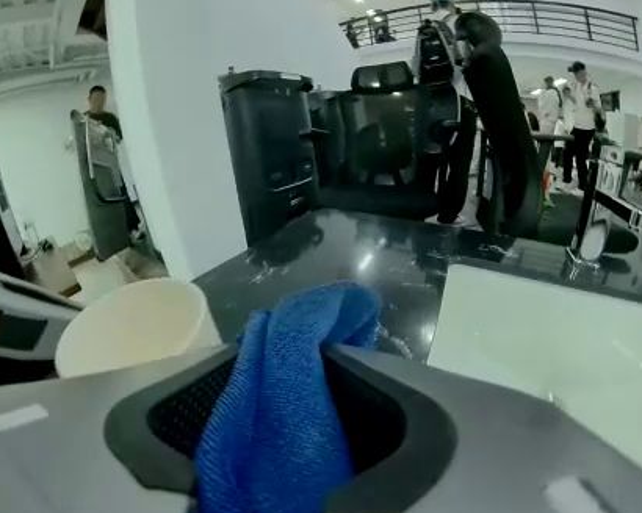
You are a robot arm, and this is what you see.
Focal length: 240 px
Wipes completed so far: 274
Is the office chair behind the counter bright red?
No, the office chair is black.
Work out how far pixel (193, 68) is from the camera's viewpoint.
approx. 0.464 m
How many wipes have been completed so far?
274 wipes
Tell me how far into the scene pixel (375, 266) sits, measured from the camera.
approx. 0.311 m
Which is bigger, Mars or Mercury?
Mars is bigger than Mercury.
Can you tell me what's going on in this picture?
A gripper holds a cloth over a dark, shiny countertop beside a white basin, with a black office chair and several people in the room behind.
Find the depth of pixel (138, 104).
approx. 0.414 m
Seen from the camera, which is farther off, pixel (387, 316) or the mug at (132, 322)?
pixel (387, 316)
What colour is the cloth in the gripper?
Blue
